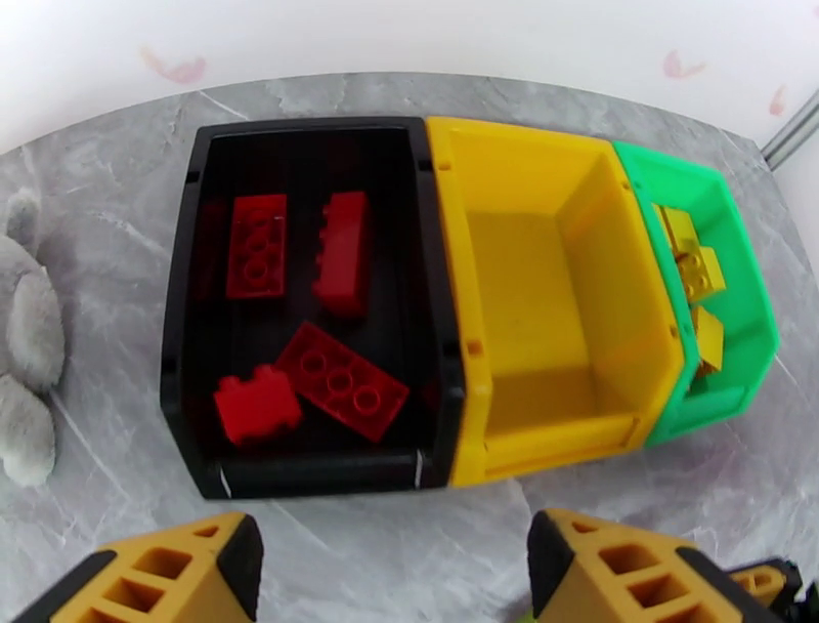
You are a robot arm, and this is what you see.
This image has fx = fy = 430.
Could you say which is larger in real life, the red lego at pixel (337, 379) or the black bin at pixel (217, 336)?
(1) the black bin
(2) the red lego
(1)
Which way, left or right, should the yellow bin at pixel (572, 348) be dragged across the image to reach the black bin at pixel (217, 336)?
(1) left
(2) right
(1)
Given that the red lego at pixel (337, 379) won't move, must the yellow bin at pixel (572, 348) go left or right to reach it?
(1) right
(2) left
(2)
